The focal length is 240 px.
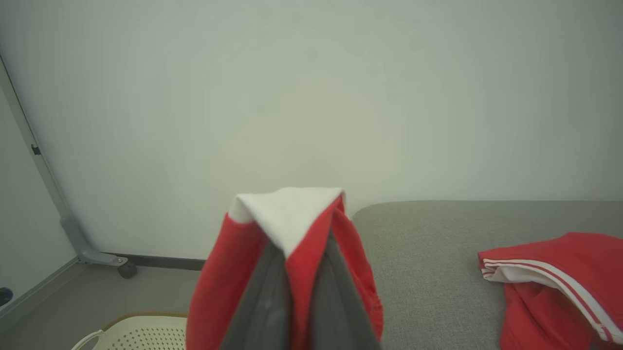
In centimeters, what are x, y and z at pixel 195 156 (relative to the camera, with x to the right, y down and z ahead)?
(-33.6, -10.7, 68.9)

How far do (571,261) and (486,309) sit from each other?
0.106 metres

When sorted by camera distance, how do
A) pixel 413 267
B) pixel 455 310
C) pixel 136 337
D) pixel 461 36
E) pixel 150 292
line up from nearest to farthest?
pixel 455 310
pixel 413 267
pixel 461 36
pixel 136 337
pixel 150 292

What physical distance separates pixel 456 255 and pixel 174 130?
73.0 cm

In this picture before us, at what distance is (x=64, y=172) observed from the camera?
77.4cm

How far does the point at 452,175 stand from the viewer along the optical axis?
1.988ft

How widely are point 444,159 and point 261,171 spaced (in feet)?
1.573

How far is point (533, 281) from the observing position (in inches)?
10.75

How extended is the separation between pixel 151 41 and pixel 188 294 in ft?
2.416

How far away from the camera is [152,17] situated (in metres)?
0.538

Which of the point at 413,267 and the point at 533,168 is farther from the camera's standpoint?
the point at 533,168

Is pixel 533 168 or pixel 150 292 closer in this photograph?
pixel 533 168

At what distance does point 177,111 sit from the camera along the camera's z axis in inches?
25.14

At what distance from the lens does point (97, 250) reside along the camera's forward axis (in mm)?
902

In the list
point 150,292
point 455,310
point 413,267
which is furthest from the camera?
point 150,292

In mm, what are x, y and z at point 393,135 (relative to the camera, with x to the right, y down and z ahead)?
(201, -141, 584)

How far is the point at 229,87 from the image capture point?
59.2 cm

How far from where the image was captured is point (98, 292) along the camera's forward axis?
794mm

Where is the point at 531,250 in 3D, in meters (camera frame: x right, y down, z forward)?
(0.274, 0.072, 0.289)

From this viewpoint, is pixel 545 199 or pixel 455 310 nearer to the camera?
pixel 455 310

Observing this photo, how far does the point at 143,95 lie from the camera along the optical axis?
0.631m

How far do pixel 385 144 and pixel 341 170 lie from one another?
5.10 inches

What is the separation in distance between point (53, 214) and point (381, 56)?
1.140 metres
